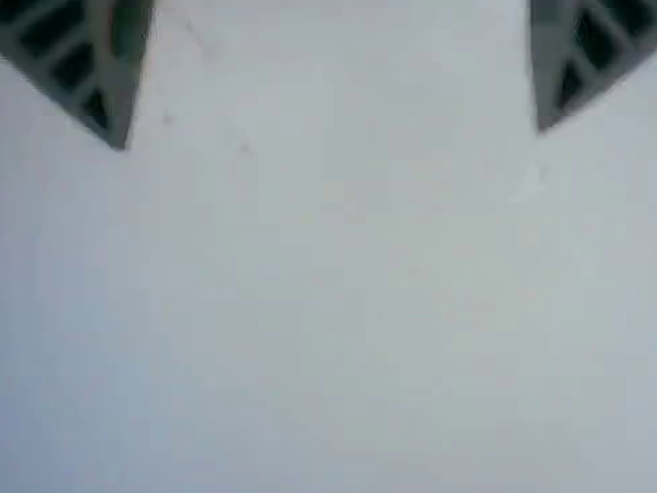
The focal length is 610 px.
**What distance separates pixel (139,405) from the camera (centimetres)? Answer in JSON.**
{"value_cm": 20.7}

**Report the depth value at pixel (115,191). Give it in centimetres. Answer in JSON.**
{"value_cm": 19.8}

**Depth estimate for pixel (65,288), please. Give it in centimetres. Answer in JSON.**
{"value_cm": 20.0}

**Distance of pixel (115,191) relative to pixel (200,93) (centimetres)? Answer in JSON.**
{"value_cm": 4.2}

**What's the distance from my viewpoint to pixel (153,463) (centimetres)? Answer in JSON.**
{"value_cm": 21.0}

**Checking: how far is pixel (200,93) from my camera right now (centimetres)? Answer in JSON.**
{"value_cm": 19.7}

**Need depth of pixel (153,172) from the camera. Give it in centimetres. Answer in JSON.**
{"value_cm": 19.8}

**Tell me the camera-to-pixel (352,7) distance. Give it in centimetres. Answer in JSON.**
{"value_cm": 20.0}

